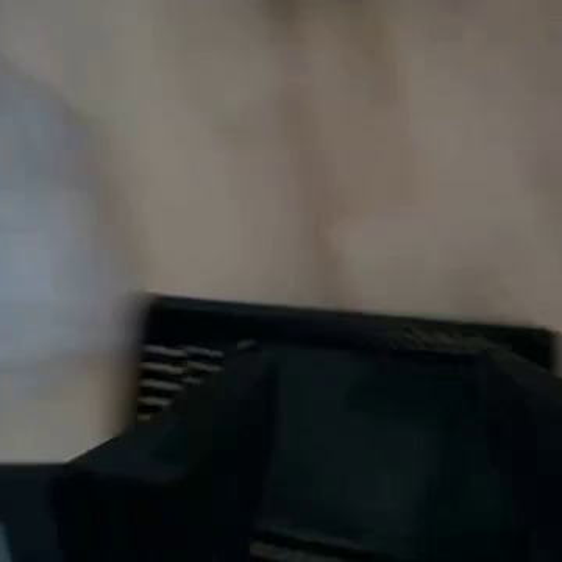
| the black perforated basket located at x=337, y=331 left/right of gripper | left |
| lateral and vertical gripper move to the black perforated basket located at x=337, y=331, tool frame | 1.2 cm to the left, then 4.2 cm down |
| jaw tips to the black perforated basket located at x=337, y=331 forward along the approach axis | 11.0 cm |
